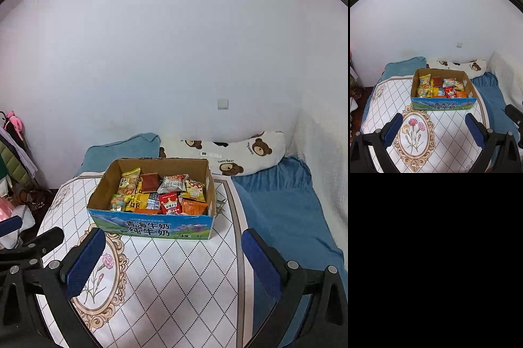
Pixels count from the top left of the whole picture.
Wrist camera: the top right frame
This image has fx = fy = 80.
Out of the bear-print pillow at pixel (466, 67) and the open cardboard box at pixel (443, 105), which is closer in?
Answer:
The open cardboard box.
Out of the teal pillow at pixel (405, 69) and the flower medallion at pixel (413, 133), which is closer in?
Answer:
The flower medallion.
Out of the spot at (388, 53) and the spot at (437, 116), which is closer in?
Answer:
The spot at (437, 116).
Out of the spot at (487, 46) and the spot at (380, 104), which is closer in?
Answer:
The spot at (380, 104).
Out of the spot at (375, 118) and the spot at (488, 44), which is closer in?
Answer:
The spot at (375, 118).
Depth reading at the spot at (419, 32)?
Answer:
981 mm.
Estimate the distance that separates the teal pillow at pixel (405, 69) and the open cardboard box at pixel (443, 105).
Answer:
1022 mm.
